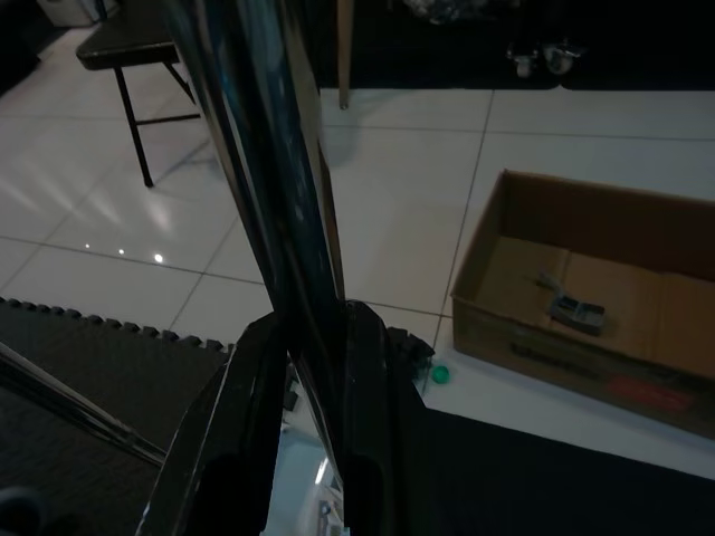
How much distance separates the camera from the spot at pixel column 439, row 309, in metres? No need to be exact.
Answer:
approximately 0.91 metres
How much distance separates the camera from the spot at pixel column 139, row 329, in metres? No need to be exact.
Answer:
approximately 1.03 metres
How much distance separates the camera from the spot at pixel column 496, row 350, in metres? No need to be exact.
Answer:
approximately 0.78 metres
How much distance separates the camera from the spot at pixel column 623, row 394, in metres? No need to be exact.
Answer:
approximately 0.70 metres
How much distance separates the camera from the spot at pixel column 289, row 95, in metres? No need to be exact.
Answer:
approximately 0.07 metres
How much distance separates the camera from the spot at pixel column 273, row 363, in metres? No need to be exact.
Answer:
approximately 0.08 metres
